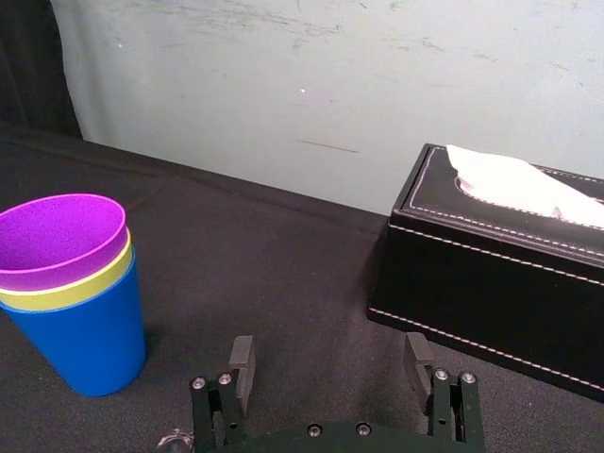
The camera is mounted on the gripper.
Operator: Compute the depth of the yellow-green cup seen at (x=71, y=291) in camera coordinates.
Robot: About 15.9 cm.
Operator: Depth-wise, the spot at pixel (x=399, y=308) or the spot at pixel (x=307, y=273): which comes first?
Robot: The spot at pixel (x=399, y=308).
Operator: What distance separates the spot at pixel (x=221, y=227) from the camera?
Robot: About 36.0 cm.
Operator: Which is the more distant of the spot at pixel (x=328, y=124) and the spot at pixel (x=159, y=314)?
Robot: The spot at pixel (x=328, y=124).
Operator: depth of the spot at pixel (x=319, y=326)
Robot: About 26.8 cm.
Operator: how far is the spot at pixel (x=307, y=273) from the yellow-green cup seen at (x=71, y=291) in real life
Robot: About 18.6 cm.
